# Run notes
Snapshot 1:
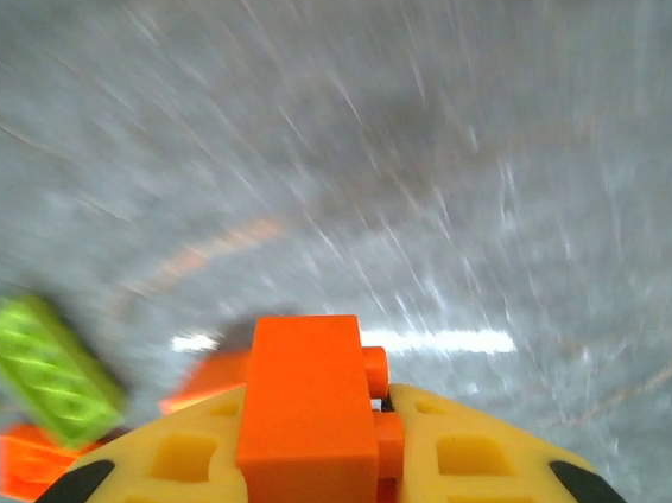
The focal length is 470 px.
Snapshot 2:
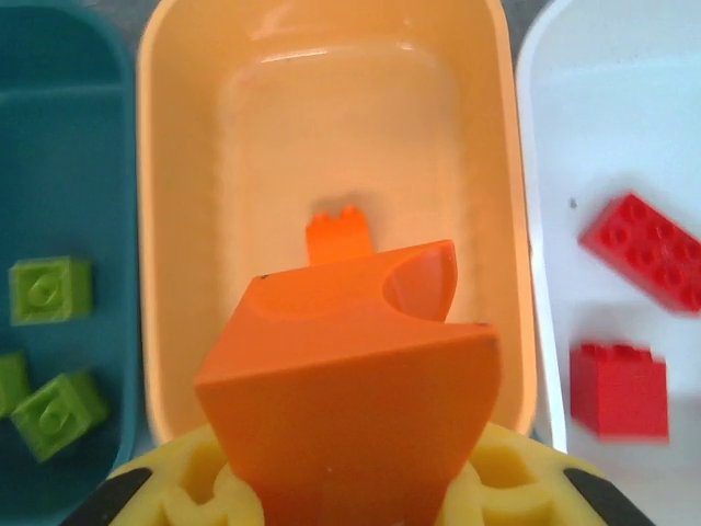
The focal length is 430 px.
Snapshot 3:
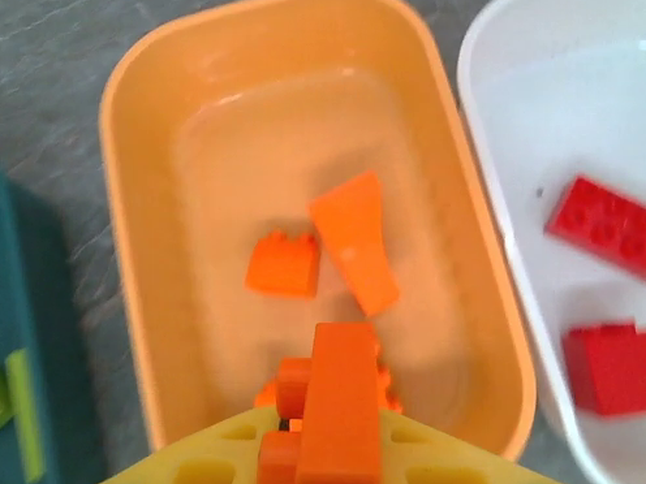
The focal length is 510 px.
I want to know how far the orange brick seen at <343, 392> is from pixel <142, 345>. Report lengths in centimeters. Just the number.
17.7
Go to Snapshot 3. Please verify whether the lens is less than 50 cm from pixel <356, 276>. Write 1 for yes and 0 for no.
1
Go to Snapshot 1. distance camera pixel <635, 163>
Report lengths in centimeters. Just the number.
15.3
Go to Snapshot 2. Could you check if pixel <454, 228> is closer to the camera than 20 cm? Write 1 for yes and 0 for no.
0
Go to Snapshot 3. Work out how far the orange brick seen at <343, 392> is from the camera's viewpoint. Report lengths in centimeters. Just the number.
6.8
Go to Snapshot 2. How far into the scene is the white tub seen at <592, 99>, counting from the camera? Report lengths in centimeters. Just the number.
23.4
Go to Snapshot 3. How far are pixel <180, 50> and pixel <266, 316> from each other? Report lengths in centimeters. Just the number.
14.7
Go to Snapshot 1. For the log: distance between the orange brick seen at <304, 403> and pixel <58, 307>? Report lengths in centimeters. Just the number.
16.7
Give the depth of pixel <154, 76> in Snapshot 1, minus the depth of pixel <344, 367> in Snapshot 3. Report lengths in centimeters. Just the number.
9.1
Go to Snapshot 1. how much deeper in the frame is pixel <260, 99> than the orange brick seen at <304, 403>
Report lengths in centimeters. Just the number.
9.1
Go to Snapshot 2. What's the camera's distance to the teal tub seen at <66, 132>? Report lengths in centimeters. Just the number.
26.0
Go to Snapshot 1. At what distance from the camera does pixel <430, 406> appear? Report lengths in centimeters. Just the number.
8.1
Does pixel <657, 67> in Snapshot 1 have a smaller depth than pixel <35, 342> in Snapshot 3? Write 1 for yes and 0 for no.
1
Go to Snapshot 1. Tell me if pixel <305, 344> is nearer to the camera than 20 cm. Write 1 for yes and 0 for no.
1
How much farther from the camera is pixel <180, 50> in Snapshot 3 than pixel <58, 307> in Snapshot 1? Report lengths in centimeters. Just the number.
6.6
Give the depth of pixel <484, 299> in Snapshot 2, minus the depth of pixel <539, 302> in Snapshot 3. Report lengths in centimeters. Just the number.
-5.0
